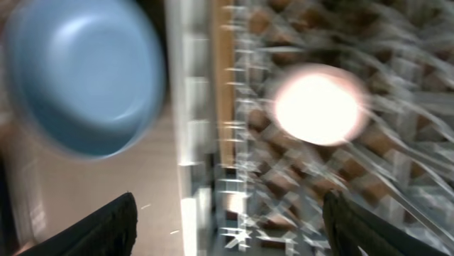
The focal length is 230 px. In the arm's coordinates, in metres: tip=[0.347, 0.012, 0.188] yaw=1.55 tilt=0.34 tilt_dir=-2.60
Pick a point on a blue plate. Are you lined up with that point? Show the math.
Blue plate: pixel (84, 60)
Where the gripper would land: (254, 135)
Offset right in the image ≈ -0.233 m
Offset up in the image ≈ 0.093 m
Image right, in the arm's axes = (cos(yaw), sin(yaw)) = (cos(1.55), sin(1.55)) = (0.021, 1.000)
Image up, in the arm's axes = (-sin(yaw), cos(yaw)) = (-1.000, 0.021)
Move = offset right * image right + offset up * image up = -0.233 * (0.021, 1.000) + 0.093 * (-1.000, 0.021) = (-0.098, -0.231) m
New position = tip + move = (0.347, 0.012) + (-0.098, -0.231) = (0.249, -0.219) m
Length of the move = sqrt((-0.098)^2 + (-0.231)^2) = 0.251 m
Lined up (within 0.02 m)? 0.251 >= 0.02, so no
